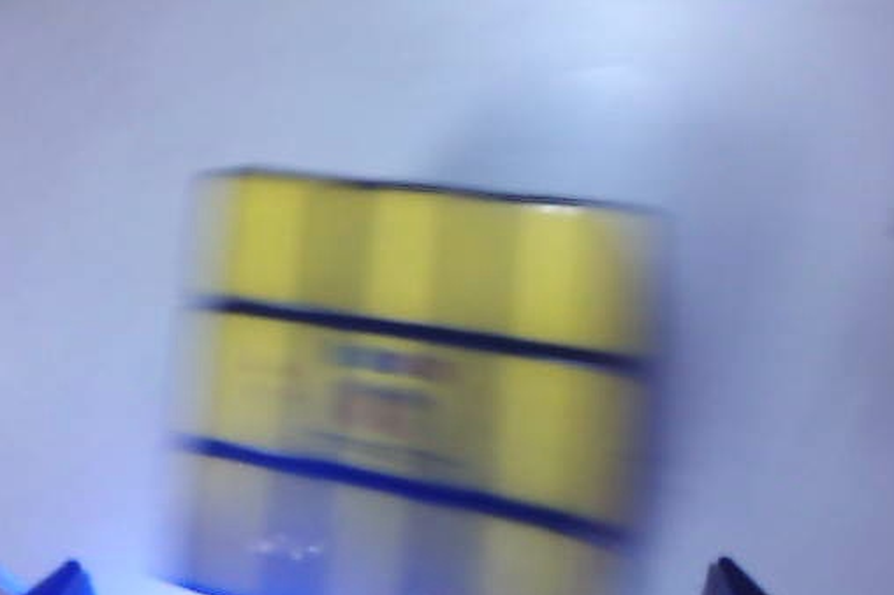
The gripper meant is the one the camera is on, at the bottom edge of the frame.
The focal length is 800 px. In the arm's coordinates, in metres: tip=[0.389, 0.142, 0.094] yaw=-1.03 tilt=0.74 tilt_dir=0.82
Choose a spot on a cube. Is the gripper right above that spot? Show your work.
Cube: pixel (412, 425)
Going straight down, the gripper lands at: (415, 563)
Offset right in the image ≈ -0.001 m
Offset up in the image ≈ 0.017 m
Image right, in the arm's axes = (cos(yaw), sin(yaw)) = (cos(-1.03), sin(-1.03)) = (0.515, -0.857)
Image up, in the arm's axes = (-sin(yaw), cos(yaw)) = (0.857, 0.515)
Move = offset right · image right + offset up · image up = -0.001 · (0.515, -0.857) + 0.017 · (0.857, 0.515) = (0.014, 0.010) m
New position = tip + move = (0.389, 0.142) + (0.014, 0.010) = (0.403, 0.152) m
Length of the move = √(0.014² + 0.010²) = 0.017 m
Lined up (within 0.02 m)? 0.017 < 0.02, so yes
